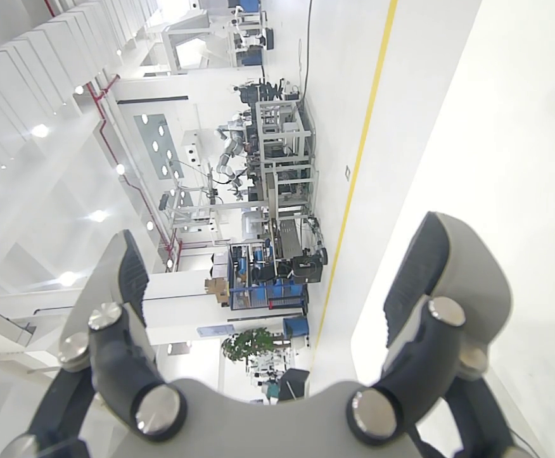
<question>Is point (351, 169) farther from the camera than point (160, 258), or is it the other way around? Tell me briefly.</question>
<answer>I think point (160, 258).</answer>
<question>Between point (430, 24) and point (252, 289), what's closest to the camera? Tell me briefly.</question>
<answer>Point (430, 24) is the nearer one.</answer>
<question>which is nearer, point (462, 24) or point (544, 237)
Tell me briefly.</question>
<answer>It looks like point (544, 237) is nearer.</answer>
<question>Find the distance between point (49, 322) and the camera. (Unit: metres) Tell me briefly.</question>
<answer>Close to 5.78m.</answer>
